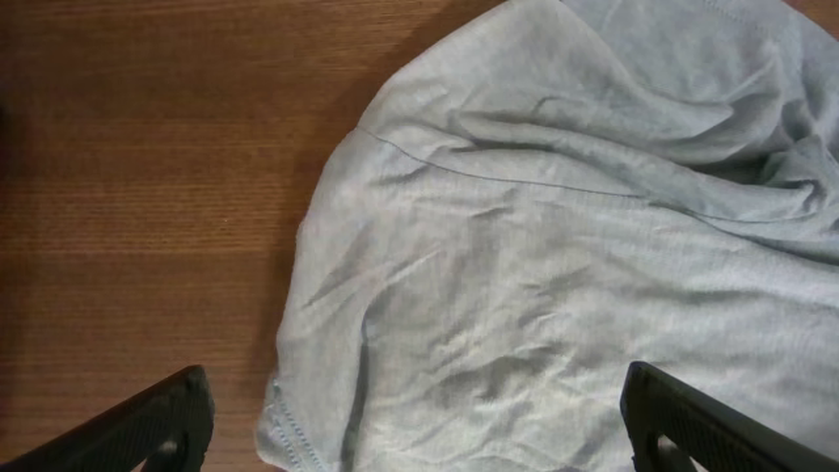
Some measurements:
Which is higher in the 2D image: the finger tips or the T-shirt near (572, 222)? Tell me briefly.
In the 2D image, the T-shirt near (572, 222) appears higher than the finger tips.
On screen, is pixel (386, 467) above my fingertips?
No.
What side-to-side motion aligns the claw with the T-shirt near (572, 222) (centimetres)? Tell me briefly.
About 7.2 centimeters right, I think.
